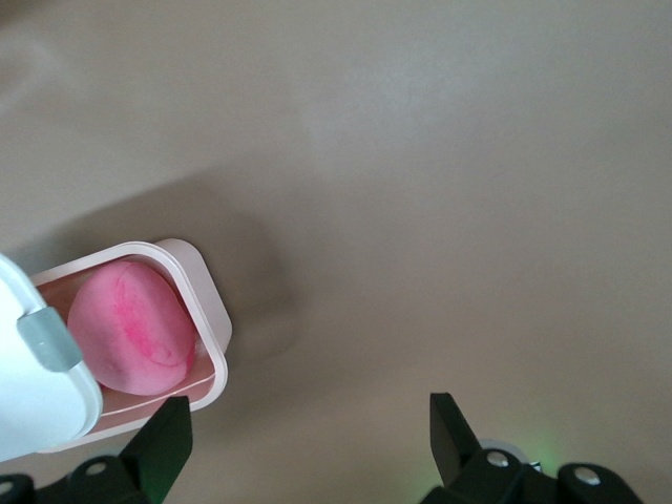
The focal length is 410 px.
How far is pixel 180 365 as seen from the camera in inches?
21.48

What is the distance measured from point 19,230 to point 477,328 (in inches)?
28.93

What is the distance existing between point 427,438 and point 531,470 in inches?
26.38

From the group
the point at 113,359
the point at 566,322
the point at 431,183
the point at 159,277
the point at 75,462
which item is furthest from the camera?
the point at 75,462

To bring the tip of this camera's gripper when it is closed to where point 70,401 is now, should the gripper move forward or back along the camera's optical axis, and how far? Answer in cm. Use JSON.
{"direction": "forward", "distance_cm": 27.7}

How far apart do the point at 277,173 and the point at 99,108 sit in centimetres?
26.9

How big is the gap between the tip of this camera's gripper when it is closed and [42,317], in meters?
0.38

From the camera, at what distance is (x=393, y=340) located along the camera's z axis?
0.67 metres

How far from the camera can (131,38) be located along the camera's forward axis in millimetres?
551

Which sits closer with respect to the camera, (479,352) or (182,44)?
(182,44)

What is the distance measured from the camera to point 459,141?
580mm

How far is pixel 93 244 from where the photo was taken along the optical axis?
625 mm

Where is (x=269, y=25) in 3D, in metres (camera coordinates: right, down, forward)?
(-0.093, -0.308, 0.544)

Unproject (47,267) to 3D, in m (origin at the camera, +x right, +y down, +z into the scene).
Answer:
(-0.459, 0.021, 0.636)

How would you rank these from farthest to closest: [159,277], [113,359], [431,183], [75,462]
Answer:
[75,462] → [431,183] → [159,277] → [113,359]

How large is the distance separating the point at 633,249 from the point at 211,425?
2.468 ft

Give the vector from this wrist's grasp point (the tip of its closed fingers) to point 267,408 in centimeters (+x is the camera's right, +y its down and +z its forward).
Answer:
(-11.3, 21.0, 54.0)

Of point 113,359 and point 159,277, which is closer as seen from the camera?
point 113,359

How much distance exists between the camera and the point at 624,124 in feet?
1.87

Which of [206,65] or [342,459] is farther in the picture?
[342,459]

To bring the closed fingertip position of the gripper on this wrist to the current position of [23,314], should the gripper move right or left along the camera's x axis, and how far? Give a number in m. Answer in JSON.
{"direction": "left", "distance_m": 0.307}

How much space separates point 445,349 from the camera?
0.67 meters

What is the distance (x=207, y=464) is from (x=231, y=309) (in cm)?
31.6

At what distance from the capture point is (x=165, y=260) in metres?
0.47

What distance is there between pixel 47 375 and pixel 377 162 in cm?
47.8

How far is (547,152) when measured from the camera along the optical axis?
0.58m

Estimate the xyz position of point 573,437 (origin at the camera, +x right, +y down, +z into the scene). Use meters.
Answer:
(0.415, 0.324, 0.711)
